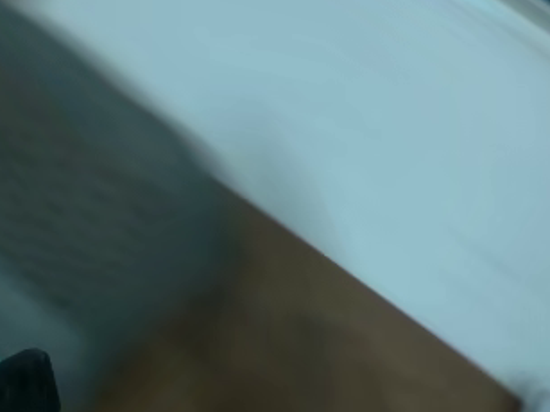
| larger camera distance the spot at pixel (x=423, y=11) or the spot at pixel (x=321, y=317) | the spot at pixel (x=321, y=317) |
| larger camera distance the spot at pixel (x=201, y=124) or the spot at pixel (x=47, y=43) | the spot at pixel (x=201, y=124) |
